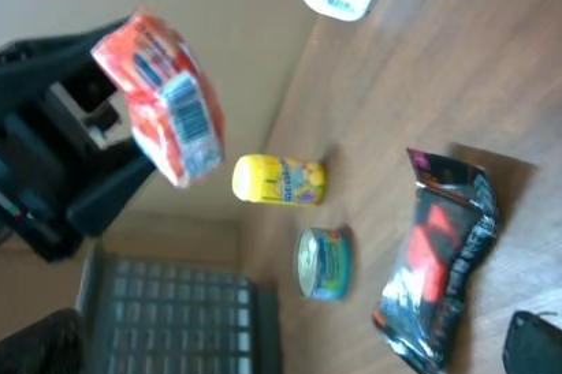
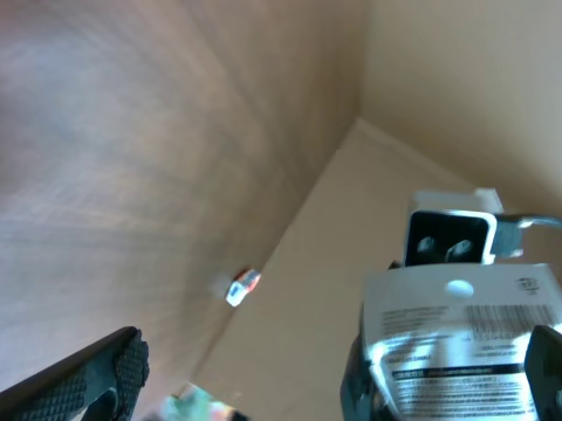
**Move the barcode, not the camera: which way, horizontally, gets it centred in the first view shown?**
right

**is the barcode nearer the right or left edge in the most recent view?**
right

